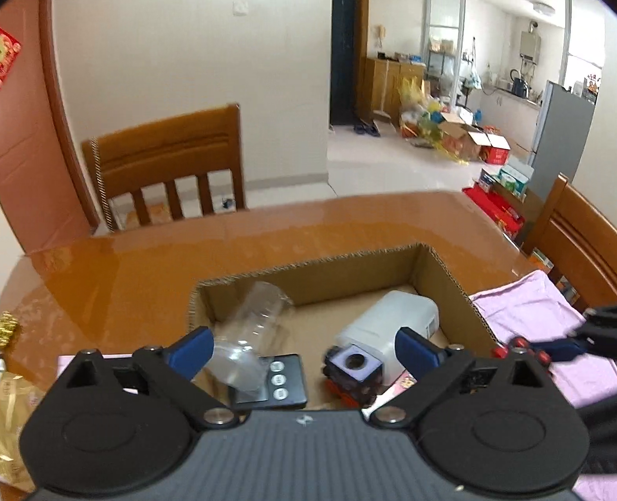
[request] Let me know the depth of the small dark cube toy at pixel <353, 369>. In meters, please.
[reply] 0.20
[request] How far are the small dark cube toy at pixel <353, 369> and the white bottle at pixel <390, 322> from each other, in meters?
[reply] 0.05
[request] Which object, the open cardboard box at pixel <452, 280> or the spot at pixel <253, 346>, has more distance to the camera?
[reply] open cardboard box at pixel <452, 280>
[request] What's farther from the viewpoint: the black remote at pixel <280, 381> or the spot at pixel <358, 144>?
[reply] spot at pixel <358, 144>
[request] Which of the white bottle at pixel <390, 322> or the spot at pixel <425, 67> is the shorter distance from the camera?
[reply] white bottle at pixel <390, 322>
[request] How far off is the spot at pixel <453, 107> from whoever took this picture, in meters?
[reply] 2.97
[request] Quick one: depth of the spot at pixel <233, 397>, in meters?
[reply] 0.22
